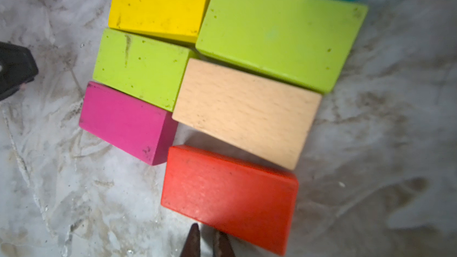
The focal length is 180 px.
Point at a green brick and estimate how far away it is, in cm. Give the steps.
Location: (140, 65)
Opposite edges: (129, 94), (152, 39)
Span in pixels = √((152 - 129)² + (94 - 39)²) = 60 px
Physical span ≈ 3.0 cm
Distance = focal length × physical span / span in pixels = 180 × 3.0 / 60 = 9.0 cm
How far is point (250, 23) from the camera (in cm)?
7.7
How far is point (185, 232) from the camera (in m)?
0.104
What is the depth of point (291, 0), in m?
0.071
